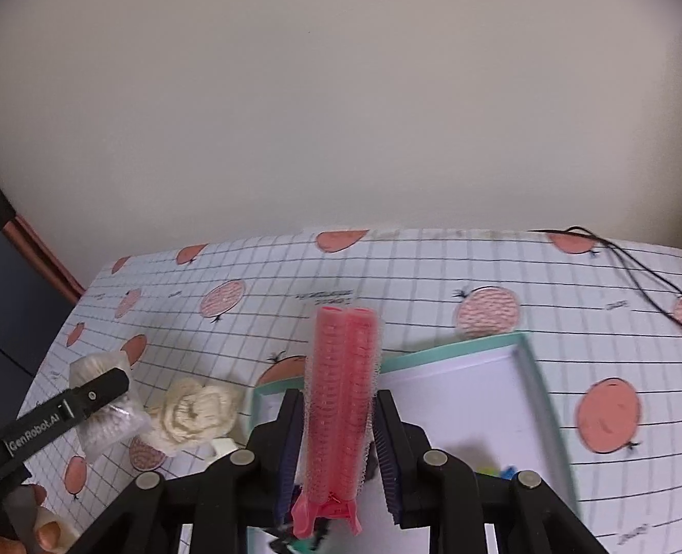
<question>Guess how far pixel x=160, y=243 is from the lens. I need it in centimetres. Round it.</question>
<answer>About 67 cm from the camera.</answer>
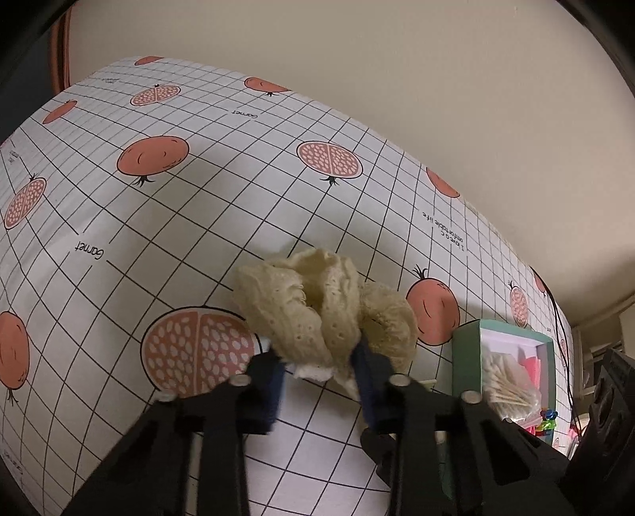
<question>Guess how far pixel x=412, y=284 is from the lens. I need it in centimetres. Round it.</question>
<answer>About 20 cm from the camera.</answer>
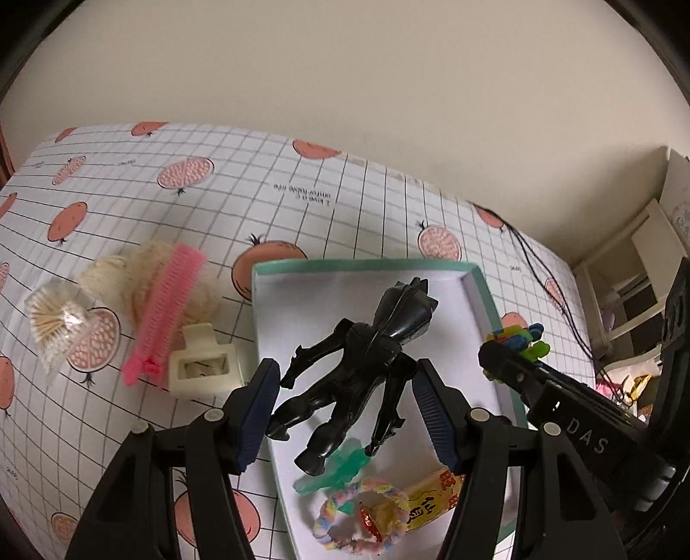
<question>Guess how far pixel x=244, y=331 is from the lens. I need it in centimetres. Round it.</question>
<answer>About 20 cm from the camera.</answer>
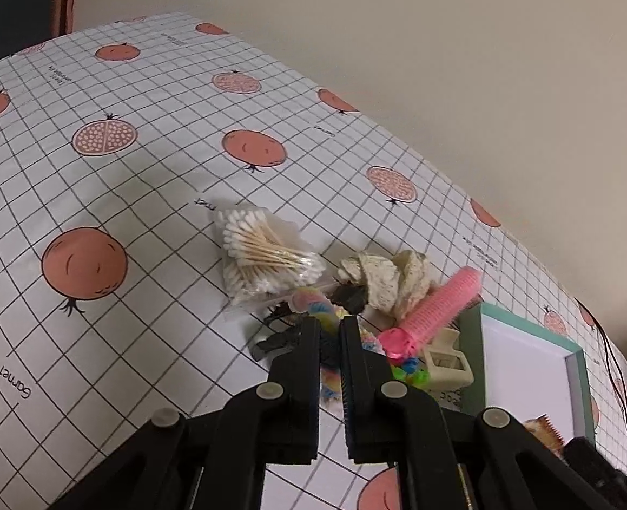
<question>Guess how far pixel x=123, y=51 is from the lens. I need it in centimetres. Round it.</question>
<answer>About 37 cm from the camera.</answer>
